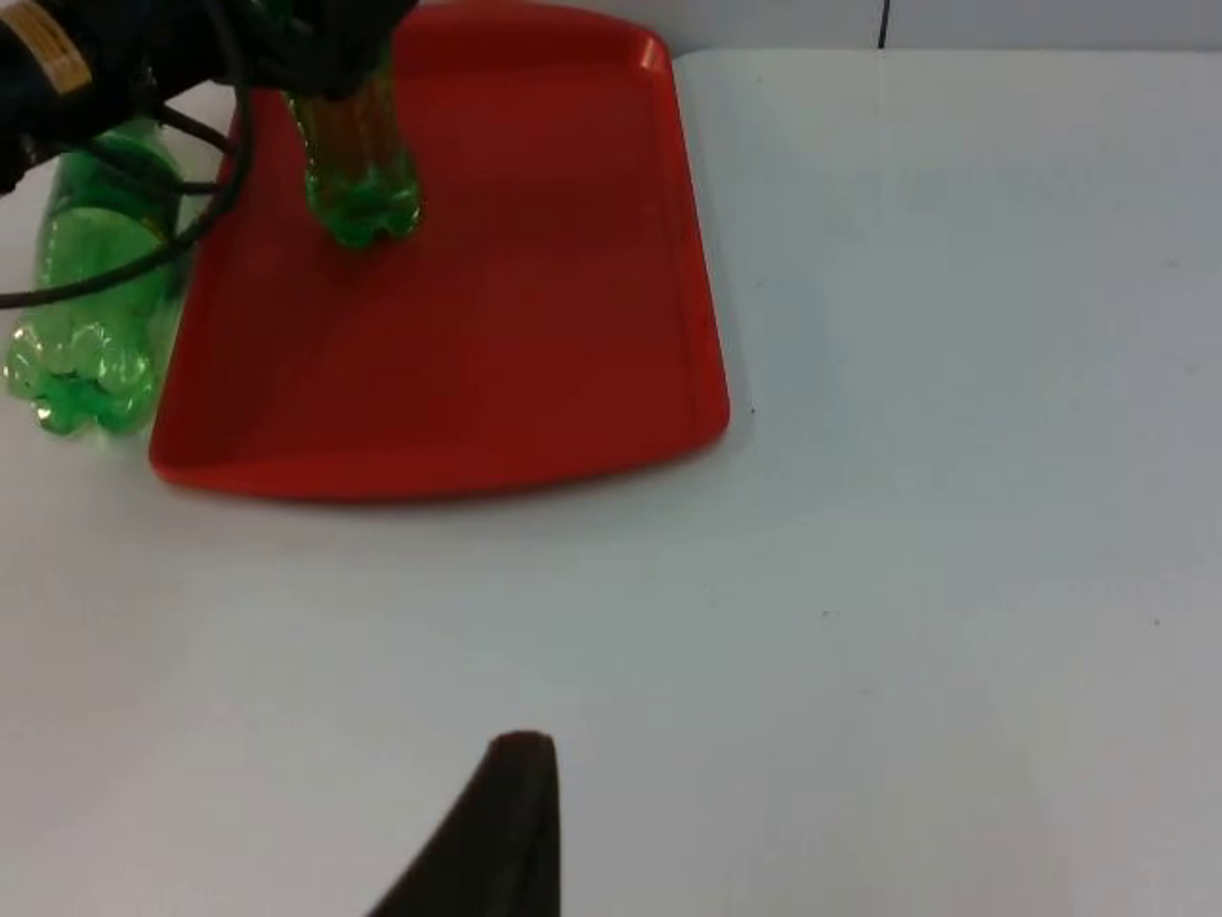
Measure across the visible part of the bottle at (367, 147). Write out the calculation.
Real size ≈ 4.9 cm
Edge pixels: (307, 160), (404, 140)
Apparent size = √((404 - 307)² + (160 - 140)²) = 99 px
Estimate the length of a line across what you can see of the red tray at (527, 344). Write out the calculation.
Real size ≈ 25.5 cm
Edge pixels: (194, 277), (695, 222)
Apparent size = √((695 - 194)² + (277 - 222)²) = 504 px
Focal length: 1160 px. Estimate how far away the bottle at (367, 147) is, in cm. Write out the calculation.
Depth = focal length · real size / apparent size = 1160 · 4.9 / 99 = 57.4 cm
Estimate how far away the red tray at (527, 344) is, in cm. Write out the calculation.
Depth = focal length · real size / apparent size = 1160 · 25.5 / 504 = 58.7 cm
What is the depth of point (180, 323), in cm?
56.2
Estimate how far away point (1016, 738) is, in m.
0.419
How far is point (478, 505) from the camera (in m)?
0.498
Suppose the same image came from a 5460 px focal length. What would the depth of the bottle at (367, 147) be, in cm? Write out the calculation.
Depth = focal length · real size / apparent size = 5460 · 4.9 / 99 = 270.2 cm
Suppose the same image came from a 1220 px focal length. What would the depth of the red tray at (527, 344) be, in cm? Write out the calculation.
Depth = focal length · real size / apparent size = 1220 · 25.5 / 504 = 61.7 cm
